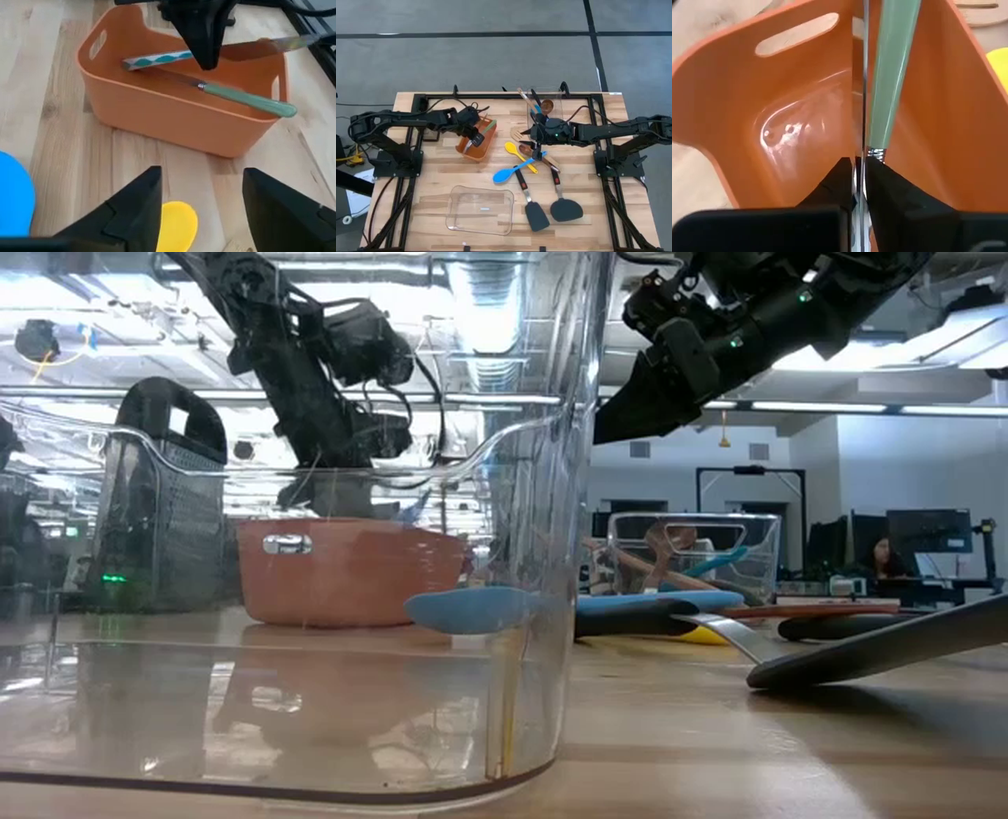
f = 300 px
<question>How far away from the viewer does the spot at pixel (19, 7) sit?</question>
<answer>451 millimeters</answer>
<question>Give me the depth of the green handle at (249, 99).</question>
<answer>274 millimeters</answer>
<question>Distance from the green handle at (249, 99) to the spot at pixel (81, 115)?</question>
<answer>181 millimeters</answer>
